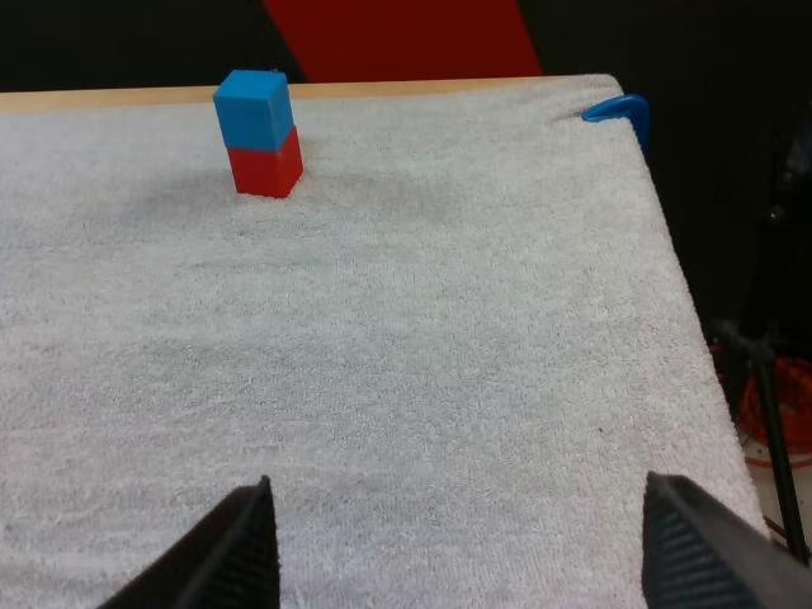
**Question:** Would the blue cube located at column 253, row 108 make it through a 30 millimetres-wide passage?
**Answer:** No.

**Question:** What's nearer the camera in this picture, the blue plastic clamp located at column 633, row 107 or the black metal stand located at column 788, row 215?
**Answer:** The blue plastic clamp.

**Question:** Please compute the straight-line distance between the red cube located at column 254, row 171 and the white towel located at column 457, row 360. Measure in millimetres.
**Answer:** Approx. 224 millimetres.

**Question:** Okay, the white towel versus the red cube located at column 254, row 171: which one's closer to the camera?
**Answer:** The white towel.

